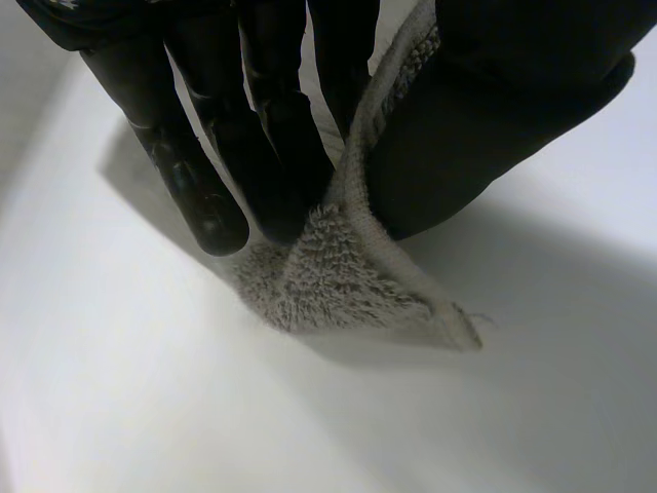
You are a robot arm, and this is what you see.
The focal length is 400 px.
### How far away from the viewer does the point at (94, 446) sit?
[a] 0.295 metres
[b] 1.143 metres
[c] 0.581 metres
[a]

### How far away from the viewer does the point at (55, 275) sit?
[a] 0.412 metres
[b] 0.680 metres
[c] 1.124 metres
[a]

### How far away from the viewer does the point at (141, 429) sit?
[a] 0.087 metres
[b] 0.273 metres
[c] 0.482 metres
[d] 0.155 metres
[b]

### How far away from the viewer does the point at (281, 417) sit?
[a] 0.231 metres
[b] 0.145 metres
[a]

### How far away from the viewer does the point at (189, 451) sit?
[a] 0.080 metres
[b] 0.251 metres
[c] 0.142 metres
[b]

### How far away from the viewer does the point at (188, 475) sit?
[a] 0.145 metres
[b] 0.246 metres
[b]

